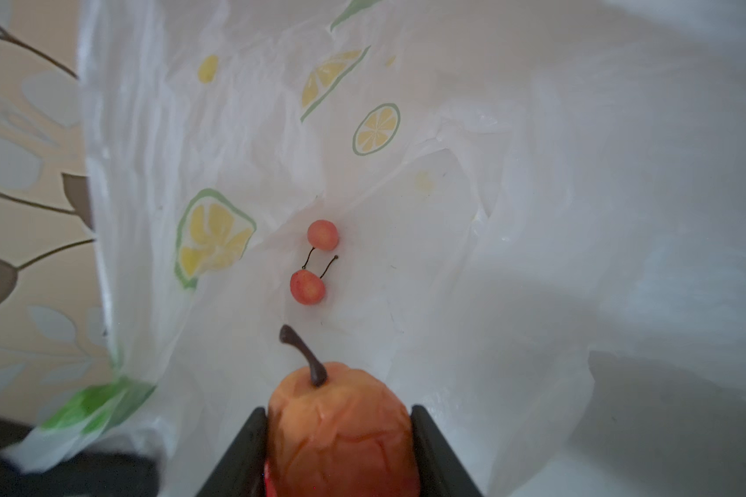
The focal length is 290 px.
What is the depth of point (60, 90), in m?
0.39
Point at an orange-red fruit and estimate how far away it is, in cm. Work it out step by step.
Pixel: (308, 290)
Edge pixels: (293, 274), (319, 301)
Size in pixels = √((319 - 293)² + (301 - 274)²) = 37 px
Physical size ≈ 4.3 cm
Distance = focal length · physical size / size in pixels = 290 · 4.3 / 37 = 33.7 cm
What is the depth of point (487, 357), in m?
0.23
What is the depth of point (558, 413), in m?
0.19
